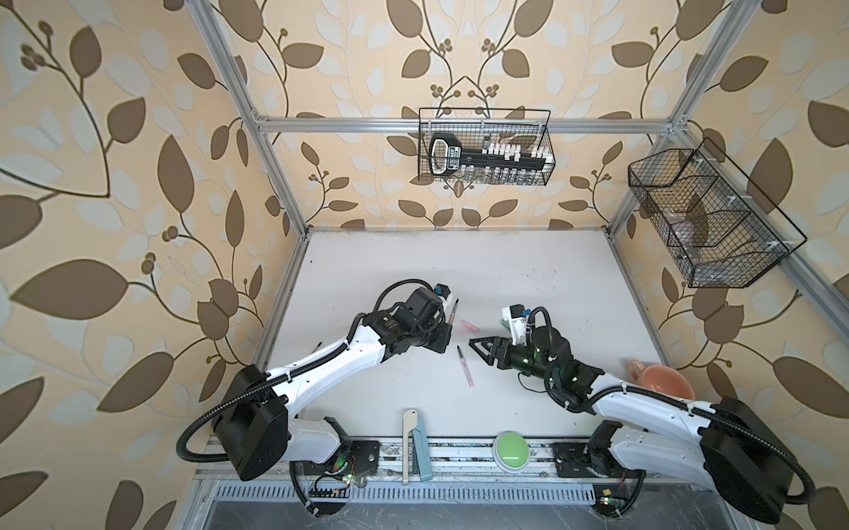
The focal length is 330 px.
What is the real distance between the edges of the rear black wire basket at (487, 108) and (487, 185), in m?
0.227
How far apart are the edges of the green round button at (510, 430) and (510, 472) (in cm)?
8.6
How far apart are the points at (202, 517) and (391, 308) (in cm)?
60.9
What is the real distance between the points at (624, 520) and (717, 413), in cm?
40.2
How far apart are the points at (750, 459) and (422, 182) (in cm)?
98.2
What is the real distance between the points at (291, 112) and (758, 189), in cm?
113.9
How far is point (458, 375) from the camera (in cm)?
88.9
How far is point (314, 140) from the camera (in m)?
0.987
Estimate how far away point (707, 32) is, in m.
0.766
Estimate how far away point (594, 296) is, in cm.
104.2
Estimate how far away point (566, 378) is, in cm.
63.2
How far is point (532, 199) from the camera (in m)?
1.152
